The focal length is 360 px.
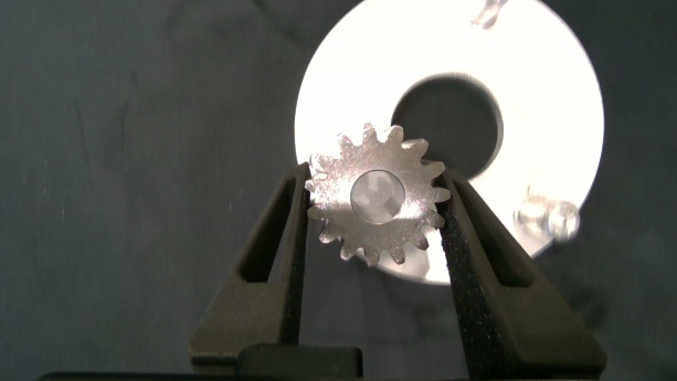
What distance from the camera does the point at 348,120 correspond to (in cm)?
16.5

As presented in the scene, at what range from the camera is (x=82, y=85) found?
17.6cm

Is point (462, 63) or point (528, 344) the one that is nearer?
point (528, 344)

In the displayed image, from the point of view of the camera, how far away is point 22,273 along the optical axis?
7.10 inches

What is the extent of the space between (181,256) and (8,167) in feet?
0.33

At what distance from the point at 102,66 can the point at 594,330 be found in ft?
0.89

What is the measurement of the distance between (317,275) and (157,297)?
0.263ft

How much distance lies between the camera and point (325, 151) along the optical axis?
0.10m

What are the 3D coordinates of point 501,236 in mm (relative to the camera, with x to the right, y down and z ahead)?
(41, 12, 90)

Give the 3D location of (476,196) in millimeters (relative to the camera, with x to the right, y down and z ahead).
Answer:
(40, 2, 102)

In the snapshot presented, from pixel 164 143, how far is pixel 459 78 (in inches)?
5.71

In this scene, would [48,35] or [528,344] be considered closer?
[528,344]

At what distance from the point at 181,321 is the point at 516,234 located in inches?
6.50

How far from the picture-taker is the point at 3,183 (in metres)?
0.18

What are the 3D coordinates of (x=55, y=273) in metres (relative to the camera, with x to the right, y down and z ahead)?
(-0.142, 0.042, 0.179)

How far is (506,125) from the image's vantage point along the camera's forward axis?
0.537ft

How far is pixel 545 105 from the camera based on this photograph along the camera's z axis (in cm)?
16.2

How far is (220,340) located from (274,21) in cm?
15.1

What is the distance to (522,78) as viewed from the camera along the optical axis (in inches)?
6.40

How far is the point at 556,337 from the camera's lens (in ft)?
0.22
